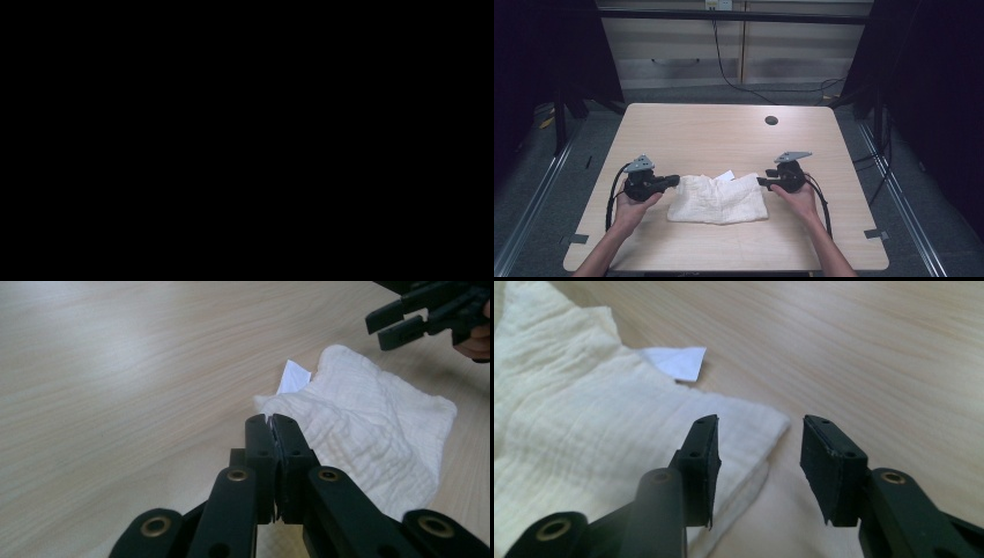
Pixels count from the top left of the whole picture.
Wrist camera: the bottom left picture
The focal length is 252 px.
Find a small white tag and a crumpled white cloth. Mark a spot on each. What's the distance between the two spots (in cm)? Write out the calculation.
Small white tag: pixel (295, 376), depth: about 25.7 cm
Crumpled white cloth: pixel (370, 412), depth: about 22.9 cm
Gap in the image plane: about 7.4 cm
Depth gap = 25.7 - 22.9 = 2.8 cm
Distance = sqrt(gap in the image plane^2 + depth gap^2) = sqrt(7.4^2 + 2.8^2) = 7.9 cm
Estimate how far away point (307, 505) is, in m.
0.075
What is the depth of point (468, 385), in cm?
31.7
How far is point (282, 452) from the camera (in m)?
0.084
